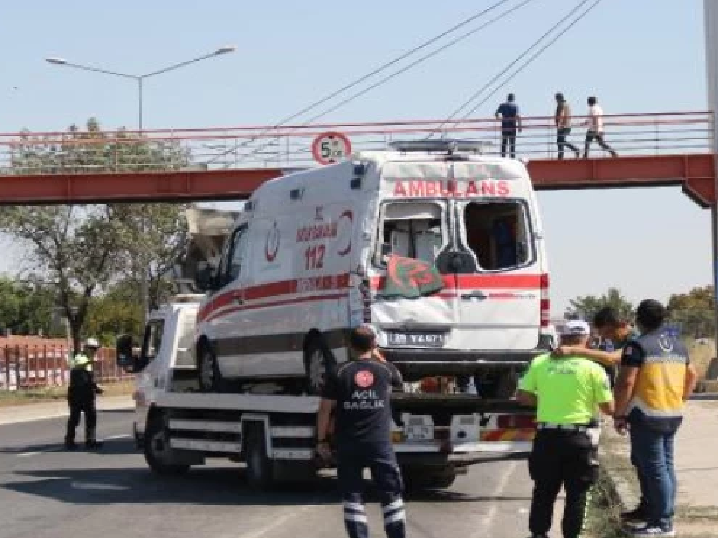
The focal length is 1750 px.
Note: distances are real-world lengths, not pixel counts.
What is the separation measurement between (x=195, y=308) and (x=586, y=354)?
1062cm

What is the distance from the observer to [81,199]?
42900mm

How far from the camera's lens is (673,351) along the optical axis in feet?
41.4

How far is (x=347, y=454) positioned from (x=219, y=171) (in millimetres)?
29835

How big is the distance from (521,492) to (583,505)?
6890 millimetres

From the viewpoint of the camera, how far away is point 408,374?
17719 mm

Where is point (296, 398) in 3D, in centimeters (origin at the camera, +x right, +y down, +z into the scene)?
(-62, 129, 1744)

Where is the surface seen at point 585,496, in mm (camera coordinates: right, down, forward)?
(1587, 1598, 12207)

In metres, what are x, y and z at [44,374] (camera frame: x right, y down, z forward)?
(-11.66, 3.93, 65.06)

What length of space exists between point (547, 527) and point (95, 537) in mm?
3915

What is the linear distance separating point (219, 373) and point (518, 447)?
15.9ft

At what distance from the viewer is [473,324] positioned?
1760 centimetres

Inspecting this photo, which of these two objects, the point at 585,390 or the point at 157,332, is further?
the point at 157,332

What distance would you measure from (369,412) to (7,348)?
50.1 meters

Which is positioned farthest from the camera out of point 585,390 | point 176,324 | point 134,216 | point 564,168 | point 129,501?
point 134,216

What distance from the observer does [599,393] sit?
12.2m

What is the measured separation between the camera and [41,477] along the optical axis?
20.6 metres

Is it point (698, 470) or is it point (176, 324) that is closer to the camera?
point (698, 470)

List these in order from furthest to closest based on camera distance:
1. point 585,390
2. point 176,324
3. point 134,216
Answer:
1. point 134,216
2. point 176,324
3. point 585,390

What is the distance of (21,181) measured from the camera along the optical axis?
4335 centimetres

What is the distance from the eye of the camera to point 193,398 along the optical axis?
19.7m

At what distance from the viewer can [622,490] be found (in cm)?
1645
